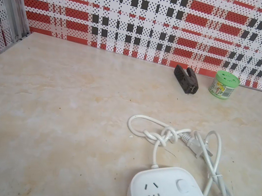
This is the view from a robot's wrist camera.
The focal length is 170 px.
Query: I need the width of the black clip located at [185, 79].
Result: 0.06 m
Query: How far into the scene is the green round tub located at [224, 85], counting from the camera?
Result: 0.46 m
Query: Checking: how far is the black clip located at [185, 79] from my camera right now?
Result: 0.46 m
